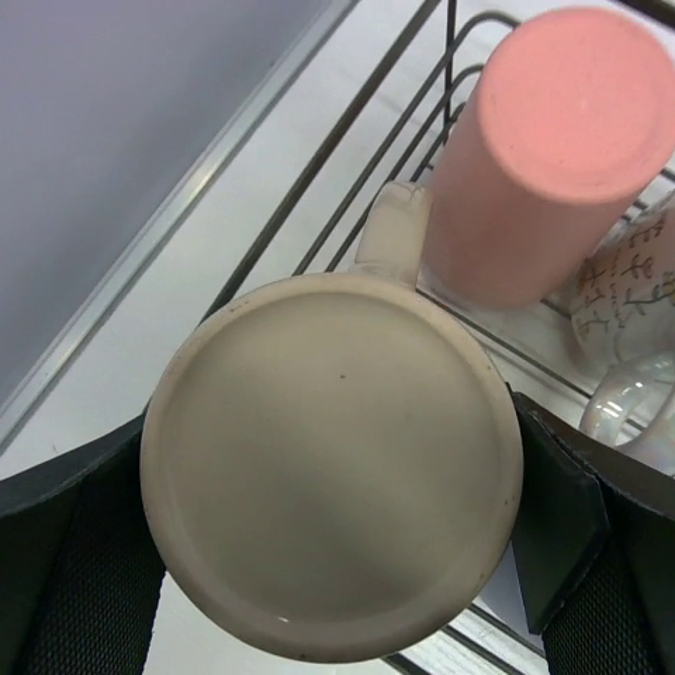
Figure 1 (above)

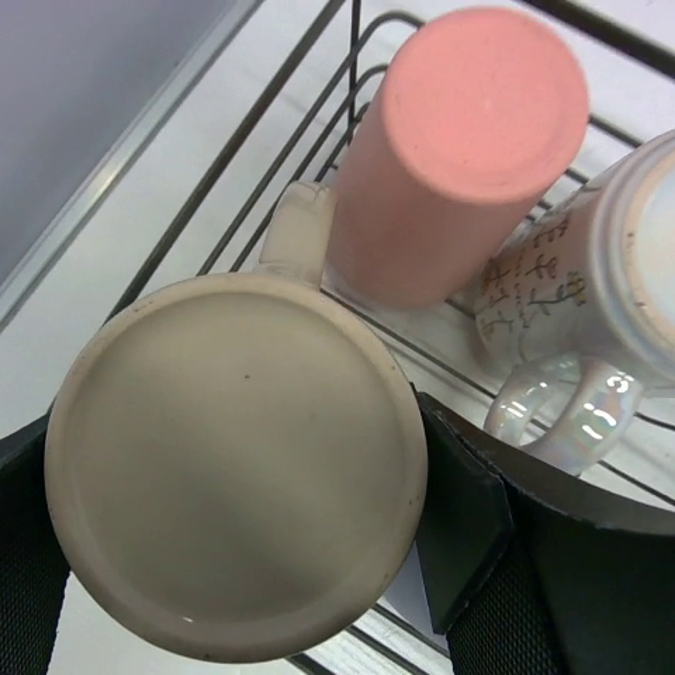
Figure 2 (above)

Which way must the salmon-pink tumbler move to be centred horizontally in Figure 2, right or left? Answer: Left.
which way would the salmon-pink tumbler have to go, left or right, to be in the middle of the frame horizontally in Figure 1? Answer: Left.
